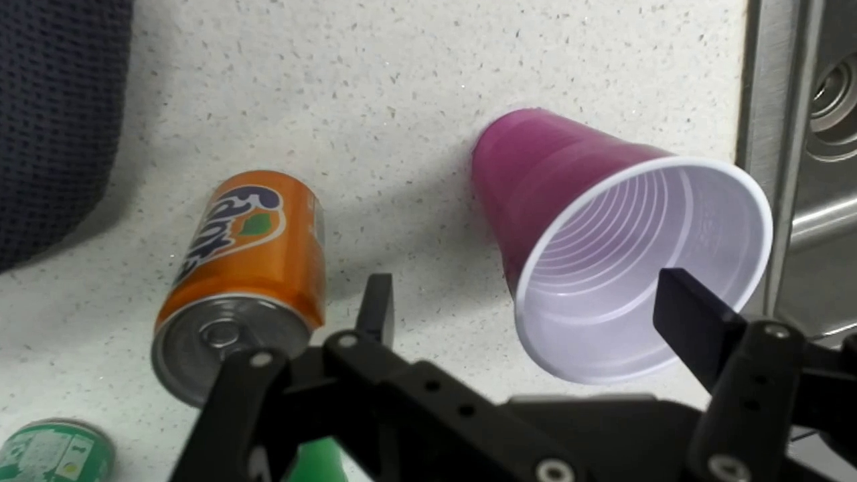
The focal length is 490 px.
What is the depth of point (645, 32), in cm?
24.1
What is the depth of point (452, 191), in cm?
26.8
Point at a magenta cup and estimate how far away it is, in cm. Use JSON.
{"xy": [611, 209], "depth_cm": 23.3}
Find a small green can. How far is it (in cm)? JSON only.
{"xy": [57, 450], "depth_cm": 27.8}
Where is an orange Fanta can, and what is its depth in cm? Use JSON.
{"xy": [245, 300], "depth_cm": 15.8}
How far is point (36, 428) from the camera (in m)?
0.284
